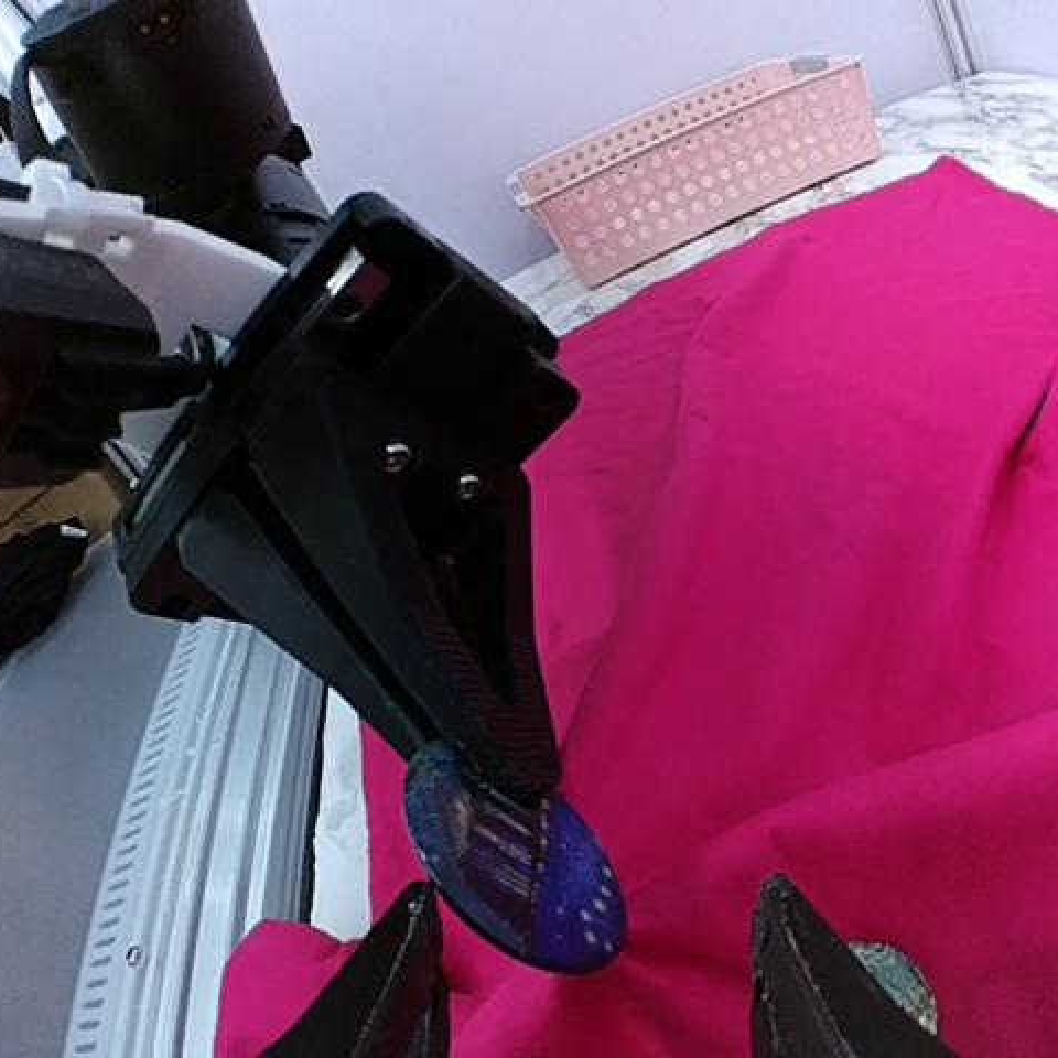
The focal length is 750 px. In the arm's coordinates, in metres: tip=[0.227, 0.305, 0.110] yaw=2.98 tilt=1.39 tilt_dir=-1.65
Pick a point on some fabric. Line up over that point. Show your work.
Fabric: at (915, 512)
Spot straight below the gripper: (631, 941)
Error right in the picture ≈ 0.082 m
Error up in the picture ≈ 0.145 m
Picture right, in the arm's axes = (cos(yaw), sin(yaw)) = (cos(2.98), sin(2.98)) = (-0.987, 0.161)
Picture up, in the arm's axes = (-sin(yaw), cos(yaw)) = (-0.161, -0.987)
Move = error right × picture right + error up × picture up = 0.082 × (-0.987, 0.161) + 0.145 × (-0.161, -0.987) = (-0.104, -0.130) m
New position = tip + move = (0.227, 0.305) + (-0.104, -0.130) = (0.123, 0.175) m
Distance to move = √((-0.104)² + (-0.130)²) = 0.166 m
Lined up before the move (within 0.02 m)? 0.166 ≥ 0.02, so no
